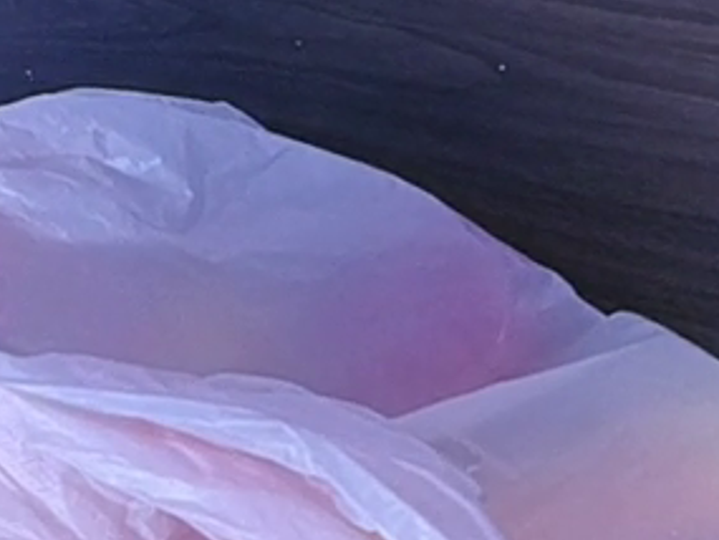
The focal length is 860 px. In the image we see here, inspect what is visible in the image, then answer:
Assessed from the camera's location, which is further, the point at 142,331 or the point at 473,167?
the point at 473,167

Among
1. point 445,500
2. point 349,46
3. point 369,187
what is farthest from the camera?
point 349,46

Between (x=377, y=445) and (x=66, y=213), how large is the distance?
0.124 metres

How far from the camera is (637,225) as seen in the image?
29.9 centimetres

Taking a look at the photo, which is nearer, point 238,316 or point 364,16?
point 238,316

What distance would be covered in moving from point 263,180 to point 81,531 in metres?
0.118

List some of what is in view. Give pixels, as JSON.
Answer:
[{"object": "fruit", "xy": [692, 490]}]

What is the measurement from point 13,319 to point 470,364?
12.2cm

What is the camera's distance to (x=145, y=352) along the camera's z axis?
0.674 ft

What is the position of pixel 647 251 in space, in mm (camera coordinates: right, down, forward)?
(102, -6, 293)

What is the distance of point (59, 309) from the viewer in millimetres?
203

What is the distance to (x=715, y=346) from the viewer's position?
0.266 meters

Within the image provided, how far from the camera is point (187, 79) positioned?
1.482ft

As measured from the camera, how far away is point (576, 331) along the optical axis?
25.8cm

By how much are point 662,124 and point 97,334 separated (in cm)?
22.3

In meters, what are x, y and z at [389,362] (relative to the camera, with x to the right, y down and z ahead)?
(0.008, 0.024, 0.226)

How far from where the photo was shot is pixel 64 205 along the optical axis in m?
0.206

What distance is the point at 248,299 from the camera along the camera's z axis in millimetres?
217
